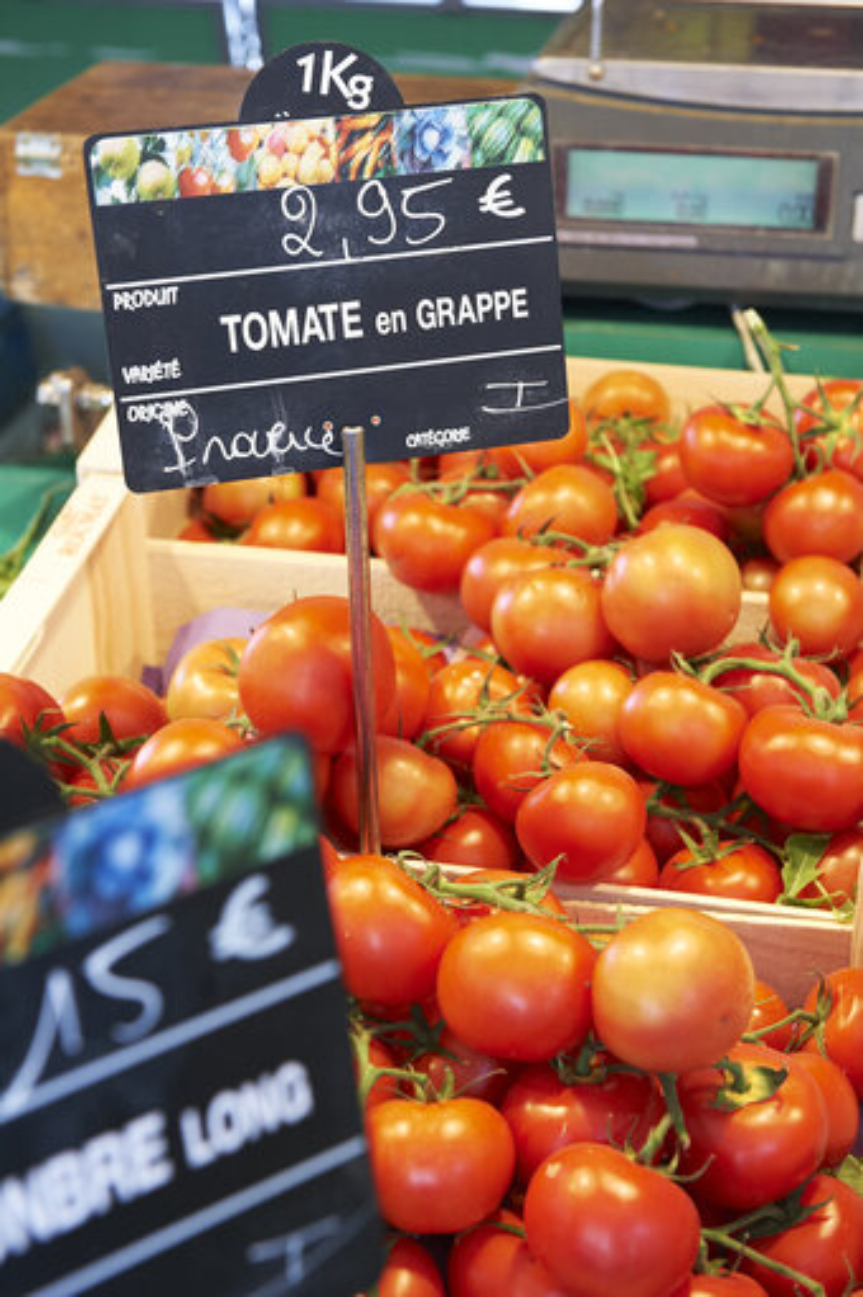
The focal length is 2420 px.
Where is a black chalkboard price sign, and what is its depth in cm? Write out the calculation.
Position in the image: (331, 288)
Endpoints: (107, 318), (554, 257)
Span in the image = sqrt((554 - 107)^2 + (318 - 257)^2) = 451 px
Actual span ≈ 19.1 cm
Depth = focal length * actual span / span in the image = 2420 * 19.1 / 451 = 102.5 cm
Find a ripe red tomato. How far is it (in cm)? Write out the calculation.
Position in the image: (673, 991)
Endpoints: (618, 1057), (724, 925)
Span in the image = sqrt((724 - 618)^2 + (1057 - 925)^2) = 169 px
Actual span ≈ 6.4 cm
Depth = focal length * actual span / span in the image = 2420 * 6.4 / 169 = 91.6 cm
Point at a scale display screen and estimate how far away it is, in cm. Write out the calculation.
Position in the image: (694, 189)
Endpoints: (567, 181), (818, 194)
Span in the image = sqrt((818 - 567)^2 + (194 - 181)^2) = 251 px
Actual span ≈ 17.1 cm
Depth = focal length * actual span / span in the image = 2420 * 17.1 / 251 = 164.9 cm
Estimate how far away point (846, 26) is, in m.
1.703
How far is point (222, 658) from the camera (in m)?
1.199
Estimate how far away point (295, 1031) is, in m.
0.755
